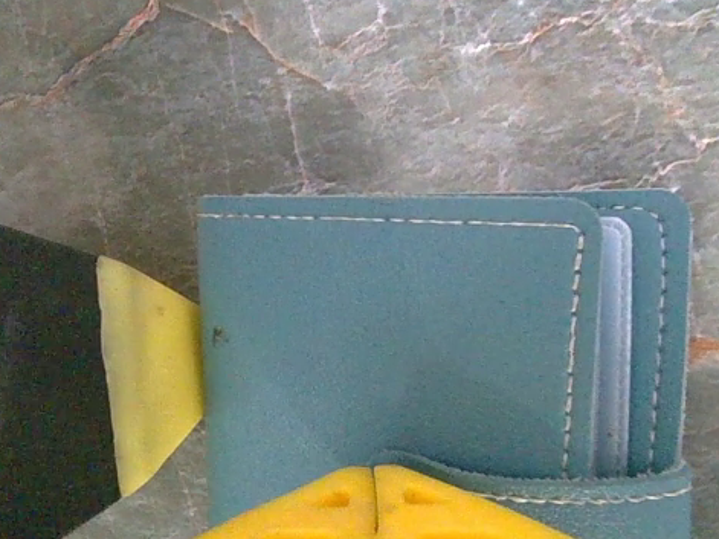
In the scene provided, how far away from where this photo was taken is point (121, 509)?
0.440ft

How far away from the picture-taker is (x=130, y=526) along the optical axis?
0.438ft

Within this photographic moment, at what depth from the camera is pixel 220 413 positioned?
10.1cm

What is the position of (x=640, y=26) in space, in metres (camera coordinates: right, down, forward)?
(0.042, -0.036, 0.088)

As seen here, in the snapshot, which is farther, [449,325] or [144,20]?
[144,20]

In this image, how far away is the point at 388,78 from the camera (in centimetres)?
10.2

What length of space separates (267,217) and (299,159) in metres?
0.021

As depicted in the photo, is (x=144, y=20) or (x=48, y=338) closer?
(x=48, y=338)

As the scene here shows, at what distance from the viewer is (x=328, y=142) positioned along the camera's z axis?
4.22 inches

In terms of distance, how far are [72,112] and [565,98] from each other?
99mm

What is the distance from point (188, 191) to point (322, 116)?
32 millimetres

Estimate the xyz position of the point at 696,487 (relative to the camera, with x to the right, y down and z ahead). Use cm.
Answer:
(5.3, 3.4, 9.2)

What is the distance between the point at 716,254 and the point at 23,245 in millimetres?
100

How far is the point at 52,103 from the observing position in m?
0.128

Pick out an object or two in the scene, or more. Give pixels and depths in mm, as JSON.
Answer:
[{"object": "card holder", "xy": [390, 351], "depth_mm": 91}]

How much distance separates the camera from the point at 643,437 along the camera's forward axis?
87 millimetres

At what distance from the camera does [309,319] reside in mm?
94
